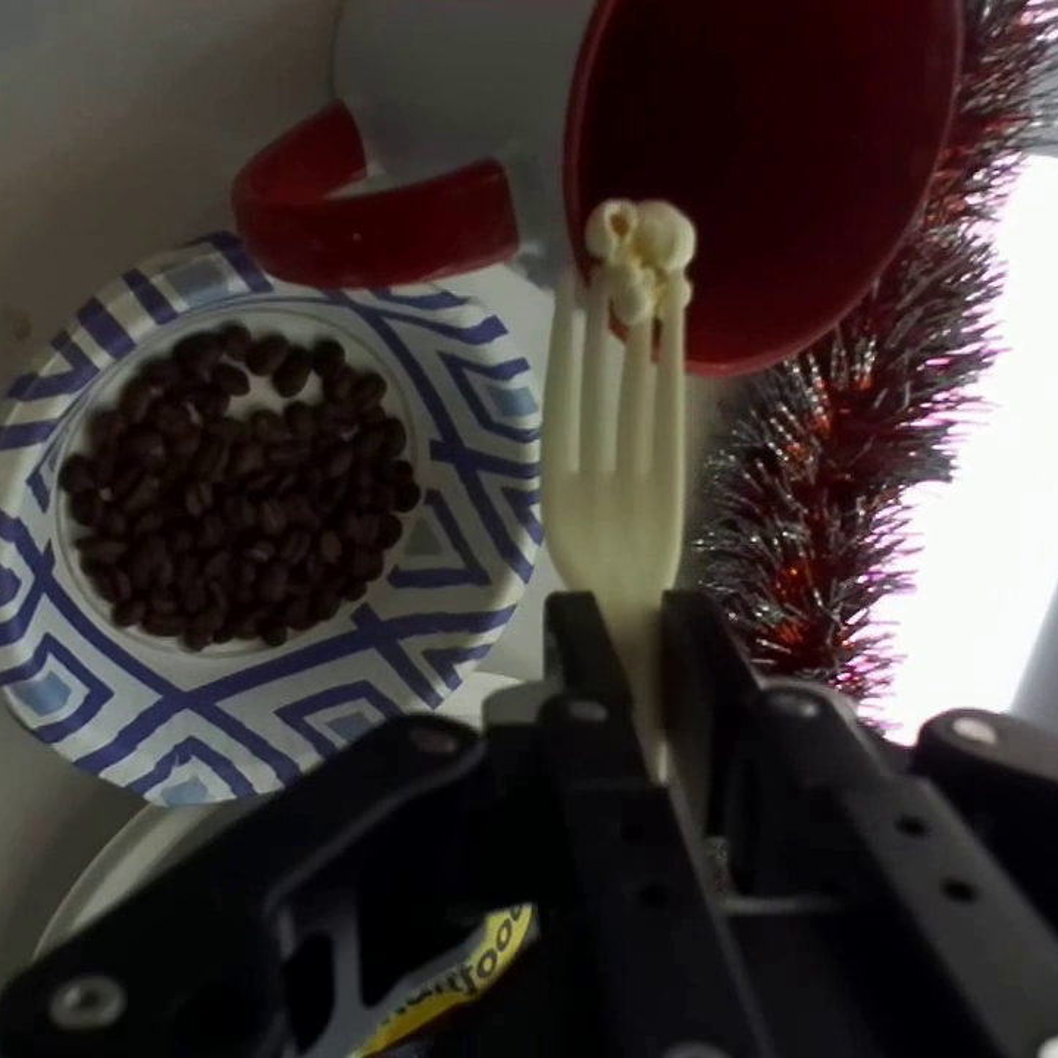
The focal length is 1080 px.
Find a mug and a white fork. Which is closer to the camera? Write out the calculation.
Mug: at (447, 72), depth ≈ 20.0 cm
White fork: at (614, 509), depth ≈ 17.4 cm
Compare the depths: 17.4 < 20.0
Closer to the camera: white fork
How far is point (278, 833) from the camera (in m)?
0.10
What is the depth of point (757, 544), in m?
0.38
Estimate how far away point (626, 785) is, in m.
0.10
